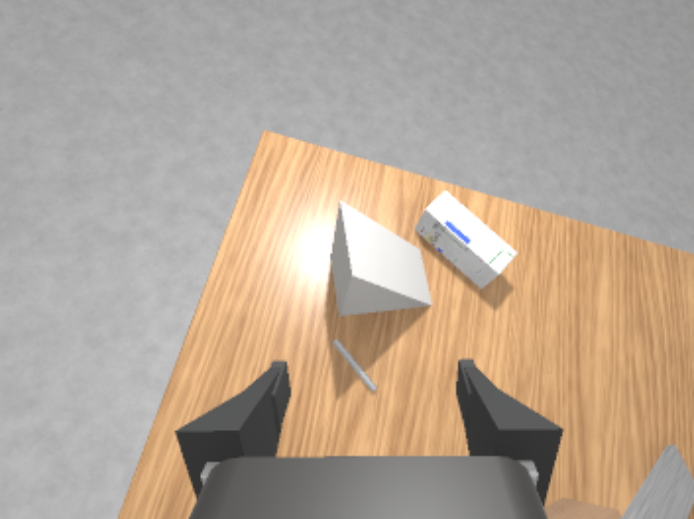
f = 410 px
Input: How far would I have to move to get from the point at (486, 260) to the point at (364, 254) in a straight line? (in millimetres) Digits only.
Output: 178
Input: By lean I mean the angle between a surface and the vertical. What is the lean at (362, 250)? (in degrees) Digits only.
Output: 42
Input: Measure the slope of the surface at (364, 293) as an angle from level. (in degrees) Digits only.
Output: 90
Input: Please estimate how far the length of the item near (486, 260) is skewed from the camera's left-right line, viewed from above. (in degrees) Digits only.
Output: 43
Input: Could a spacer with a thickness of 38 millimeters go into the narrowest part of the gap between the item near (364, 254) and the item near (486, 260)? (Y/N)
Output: N
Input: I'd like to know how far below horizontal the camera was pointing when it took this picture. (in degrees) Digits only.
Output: 65
